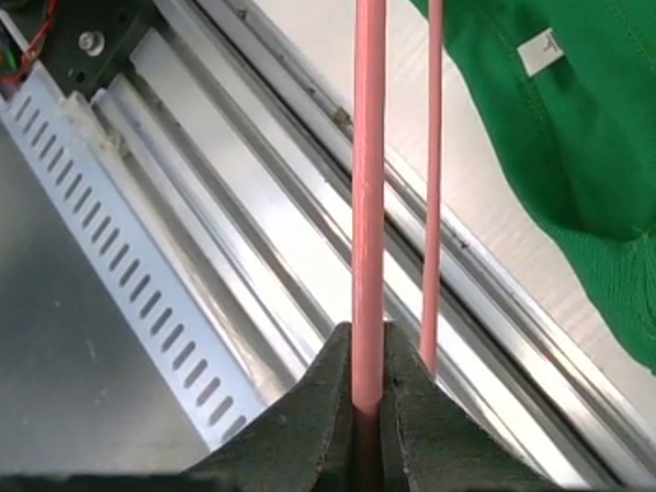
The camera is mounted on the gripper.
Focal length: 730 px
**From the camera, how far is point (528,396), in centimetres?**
26.3 centimetres or so.

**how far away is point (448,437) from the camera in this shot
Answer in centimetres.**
8.9 centimetres.

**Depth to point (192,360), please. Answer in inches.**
It's about 13.8 inches away.

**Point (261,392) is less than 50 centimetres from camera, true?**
Yes

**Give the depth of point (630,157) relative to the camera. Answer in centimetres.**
Estimated at 21.4 centimetres.

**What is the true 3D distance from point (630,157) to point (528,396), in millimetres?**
My estimate is 97 millimetres.

